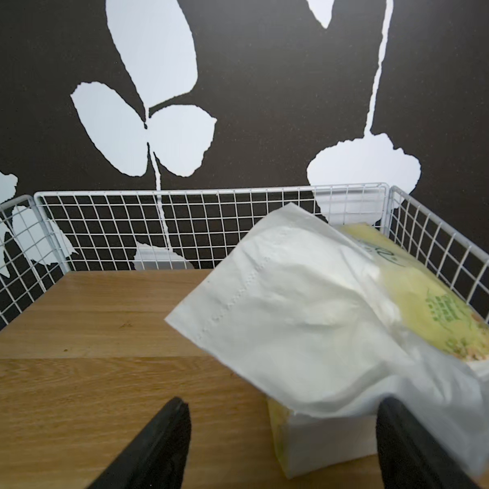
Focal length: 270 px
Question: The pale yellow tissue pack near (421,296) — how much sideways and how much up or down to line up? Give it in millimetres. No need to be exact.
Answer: 61 millimeters to the right and 19 millimeters up, roughly.

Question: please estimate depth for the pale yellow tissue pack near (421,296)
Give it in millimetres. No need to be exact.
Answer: It's roughly 118 millimeters from the lens.

